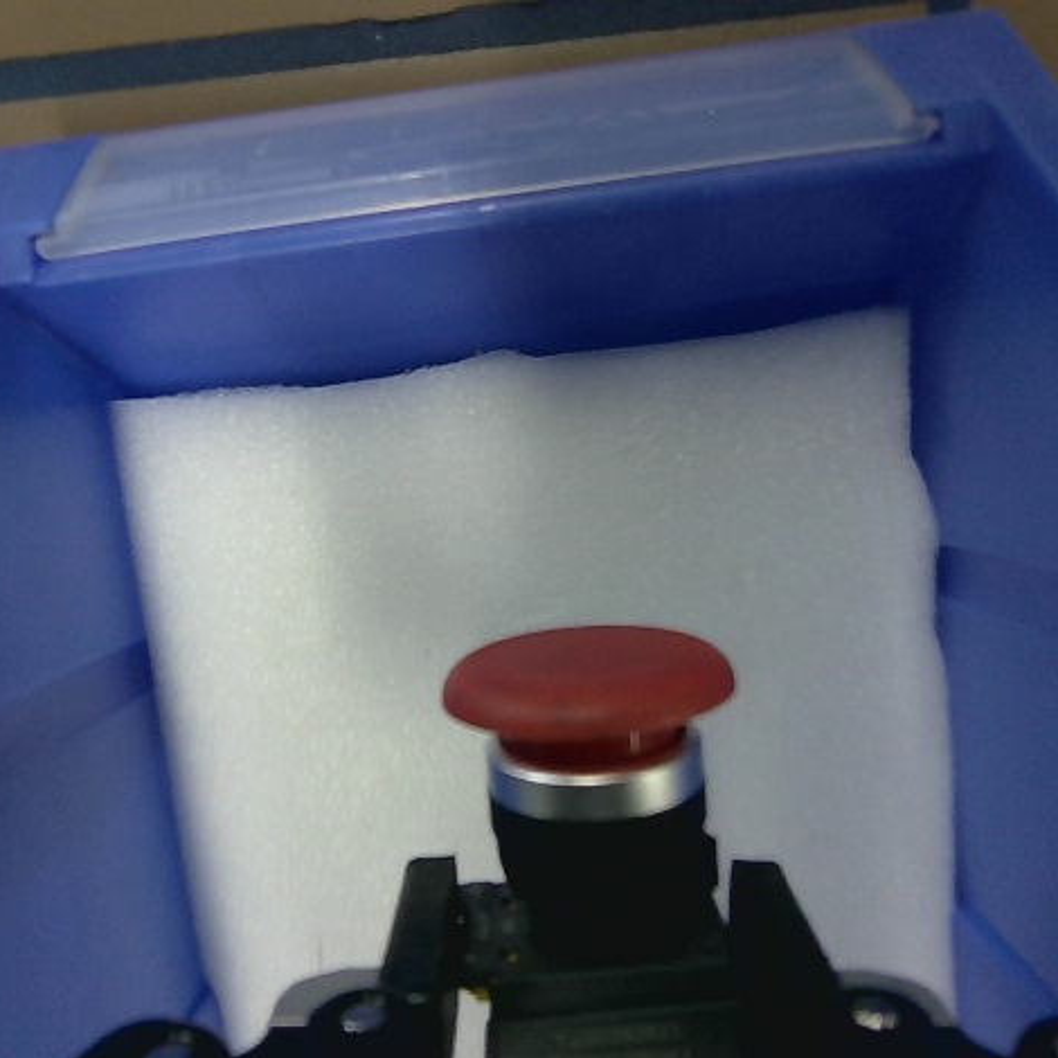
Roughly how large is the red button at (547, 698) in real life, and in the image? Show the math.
Actual size ≈ 3.6 cm
Endpoints: (444, 698), (725, 698)
Size in the image = 725 - 444 = 281 px
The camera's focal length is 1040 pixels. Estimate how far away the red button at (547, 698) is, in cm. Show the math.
Depth = focal length × actual size / size in the image = 1040 × 3.6 / 281 = 13.3 cm
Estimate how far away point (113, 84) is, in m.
0.245
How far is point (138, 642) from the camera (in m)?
0.224
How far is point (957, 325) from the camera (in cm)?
19.6
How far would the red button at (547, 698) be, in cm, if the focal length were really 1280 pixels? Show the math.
Depth = focal length × actual size / size in the image = 1280 × 3.6 / 281 = 16.4 cm
